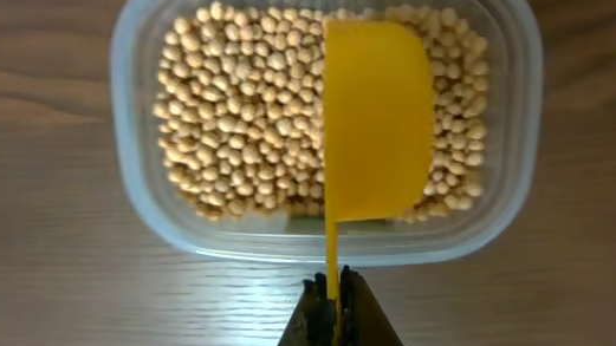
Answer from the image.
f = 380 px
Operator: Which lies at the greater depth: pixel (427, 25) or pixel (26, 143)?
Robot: pixel (26, 143)
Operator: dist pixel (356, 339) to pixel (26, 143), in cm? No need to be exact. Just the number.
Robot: 25
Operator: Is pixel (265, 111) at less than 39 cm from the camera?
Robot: yes
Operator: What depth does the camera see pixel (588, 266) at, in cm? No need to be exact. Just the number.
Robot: 22
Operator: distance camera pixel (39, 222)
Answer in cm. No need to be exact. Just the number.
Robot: 24
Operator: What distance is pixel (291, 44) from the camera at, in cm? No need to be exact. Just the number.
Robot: 16
